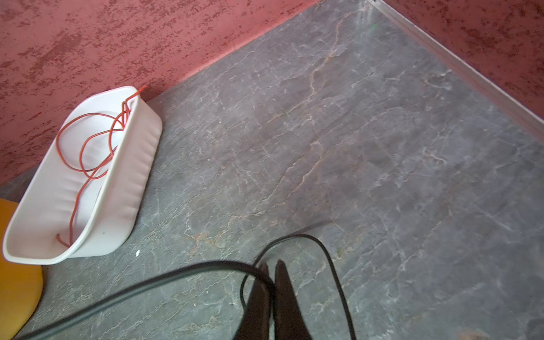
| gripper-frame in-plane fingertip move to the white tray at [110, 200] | 7.5 in left / 2.1 in down. |
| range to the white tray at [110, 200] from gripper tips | 9.4 in. |
